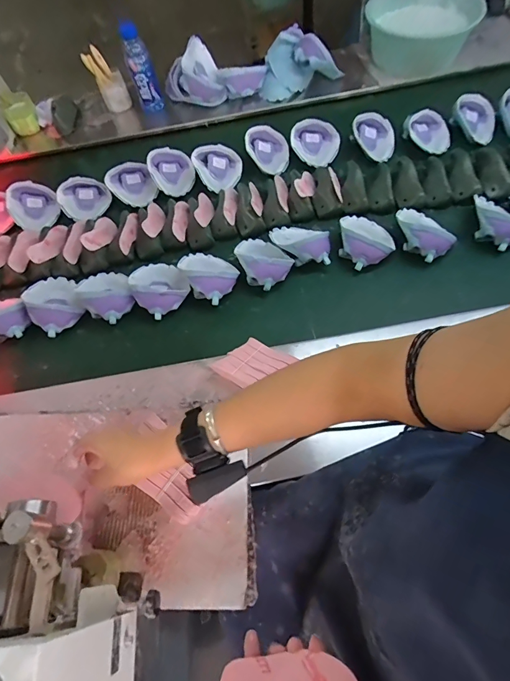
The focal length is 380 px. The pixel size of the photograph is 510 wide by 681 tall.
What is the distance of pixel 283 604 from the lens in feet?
1.956

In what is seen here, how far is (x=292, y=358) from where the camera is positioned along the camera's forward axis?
66.4 cm

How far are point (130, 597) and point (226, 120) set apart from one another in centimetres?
125.8

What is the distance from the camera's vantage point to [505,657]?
0.206 meters

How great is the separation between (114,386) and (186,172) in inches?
25.11

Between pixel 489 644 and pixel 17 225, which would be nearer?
pixel 489 644

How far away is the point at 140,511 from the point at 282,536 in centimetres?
22.5

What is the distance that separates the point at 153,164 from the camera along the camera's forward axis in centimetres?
102.5

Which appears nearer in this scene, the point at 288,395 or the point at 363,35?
the point at 288,395

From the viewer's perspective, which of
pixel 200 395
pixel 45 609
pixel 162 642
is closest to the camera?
pixel 45 609

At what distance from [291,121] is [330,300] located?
712 millimetres

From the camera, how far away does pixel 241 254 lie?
32.14 inches

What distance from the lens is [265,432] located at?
1.406ft

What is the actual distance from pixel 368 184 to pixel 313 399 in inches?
29.93

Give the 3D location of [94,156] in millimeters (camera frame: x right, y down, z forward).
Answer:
(-484, -554, 1156)

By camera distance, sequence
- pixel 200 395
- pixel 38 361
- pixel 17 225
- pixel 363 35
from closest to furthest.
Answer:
pixel 200 395 → pixel 38 361 → pixel 17 225 → pixel 363 35

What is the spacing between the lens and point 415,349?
1.084 ft

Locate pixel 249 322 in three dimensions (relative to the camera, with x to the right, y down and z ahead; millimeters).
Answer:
(-12, -37, 806)

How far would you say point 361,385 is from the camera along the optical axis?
38.7 cm

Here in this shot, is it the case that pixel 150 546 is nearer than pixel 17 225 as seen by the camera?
Yes

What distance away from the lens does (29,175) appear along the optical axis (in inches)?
45.42

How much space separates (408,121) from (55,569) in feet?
4.181

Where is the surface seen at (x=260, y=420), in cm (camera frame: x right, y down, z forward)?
(0.7, 8.9, 42.7)
